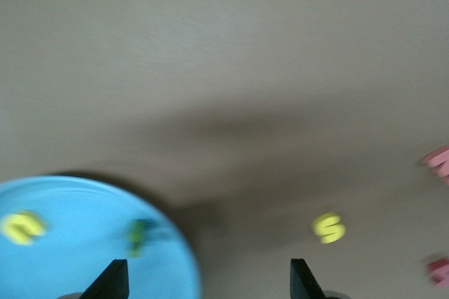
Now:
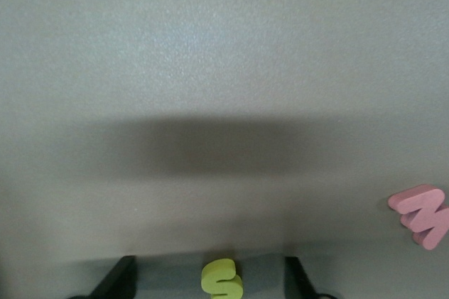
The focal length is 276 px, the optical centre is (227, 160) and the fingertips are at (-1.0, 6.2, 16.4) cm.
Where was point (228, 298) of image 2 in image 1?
[334, 236]
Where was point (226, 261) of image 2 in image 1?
[331, 214]
